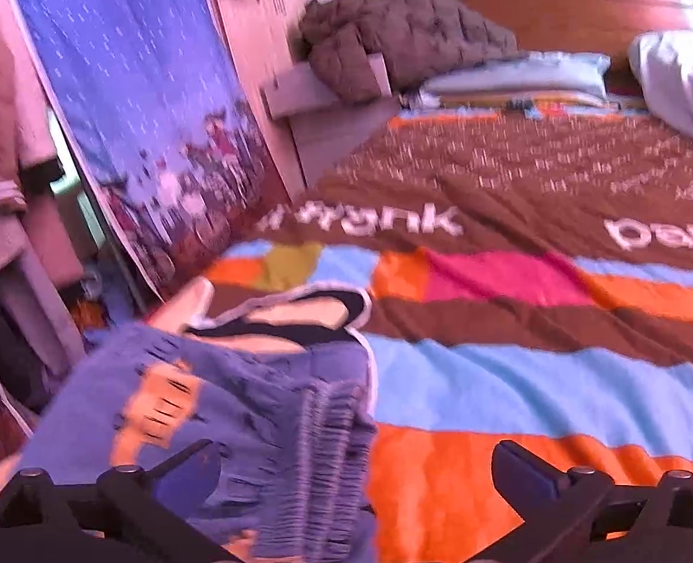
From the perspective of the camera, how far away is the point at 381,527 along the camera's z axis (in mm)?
187

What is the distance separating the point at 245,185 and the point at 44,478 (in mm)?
1093

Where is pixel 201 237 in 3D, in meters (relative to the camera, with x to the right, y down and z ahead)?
(-0.332, -0.107, 0.979)

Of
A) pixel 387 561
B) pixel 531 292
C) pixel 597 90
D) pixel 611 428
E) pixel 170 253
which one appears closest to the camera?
pixel 387 561

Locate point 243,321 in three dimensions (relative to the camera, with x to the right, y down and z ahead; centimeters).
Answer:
(-8.8, 3.3, 36.9)

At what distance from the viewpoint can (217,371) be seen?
0.241m

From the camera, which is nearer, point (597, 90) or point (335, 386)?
point (335, 386)

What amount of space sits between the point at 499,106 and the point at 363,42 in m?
0.451

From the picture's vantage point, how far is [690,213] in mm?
422

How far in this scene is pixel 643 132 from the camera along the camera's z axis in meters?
0.776

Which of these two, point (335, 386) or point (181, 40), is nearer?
point (335, 386)

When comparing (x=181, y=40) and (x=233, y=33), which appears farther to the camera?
(x=233, y=33)

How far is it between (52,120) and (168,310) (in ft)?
1.886

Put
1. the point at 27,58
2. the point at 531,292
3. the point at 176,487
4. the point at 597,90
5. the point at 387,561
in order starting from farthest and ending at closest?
the point at 597,90 → the point at 27,58 → the point at 531,292 → the point at 387,561 → the point at 176,487

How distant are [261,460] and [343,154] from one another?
1371 millimetres

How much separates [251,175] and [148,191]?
0.327 m

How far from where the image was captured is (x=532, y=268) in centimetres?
37.8

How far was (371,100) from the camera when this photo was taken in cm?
127.2

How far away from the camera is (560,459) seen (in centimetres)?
19.9

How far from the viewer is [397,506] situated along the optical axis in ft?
0.647

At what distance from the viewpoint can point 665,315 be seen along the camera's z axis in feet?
0.920

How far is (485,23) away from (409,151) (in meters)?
0.978

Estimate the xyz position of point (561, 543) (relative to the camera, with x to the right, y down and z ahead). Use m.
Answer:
(0.035, 0.042, 0.056)
